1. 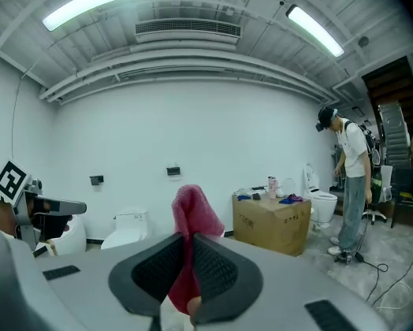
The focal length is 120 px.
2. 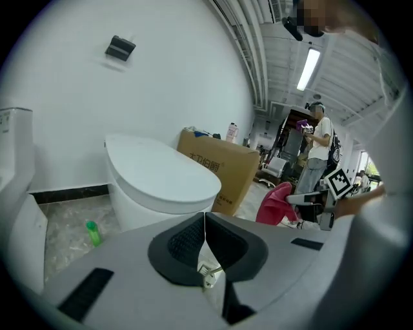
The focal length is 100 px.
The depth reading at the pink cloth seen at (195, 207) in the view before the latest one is 0.10 meters.
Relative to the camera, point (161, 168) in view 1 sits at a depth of 1.40 meters.
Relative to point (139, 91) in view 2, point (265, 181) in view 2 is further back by 1.86 meters.
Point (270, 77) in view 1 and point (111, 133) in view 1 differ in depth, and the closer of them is point (111, 133) in view 1.
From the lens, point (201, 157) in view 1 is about 1.52 meters away.
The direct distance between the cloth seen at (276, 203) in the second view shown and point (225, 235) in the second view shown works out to 0.26 meters.
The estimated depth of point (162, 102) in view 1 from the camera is 1.45 meters.
